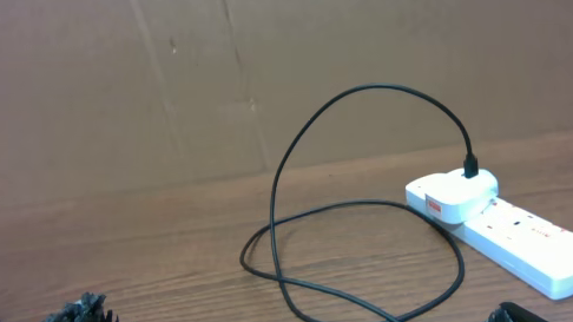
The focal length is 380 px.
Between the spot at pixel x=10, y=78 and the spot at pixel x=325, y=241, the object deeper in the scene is the spot at pixel x=10, y=78.
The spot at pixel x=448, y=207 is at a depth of 14.3 inches.
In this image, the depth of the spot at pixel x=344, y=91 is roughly 23.1 inches.
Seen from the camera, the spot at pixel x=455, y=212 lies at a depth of 14.3 inches.
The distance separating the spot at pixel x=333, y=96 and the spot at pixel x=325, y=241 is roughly 9.8 inches.
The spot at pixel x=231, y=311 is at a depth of 14.3 inches.
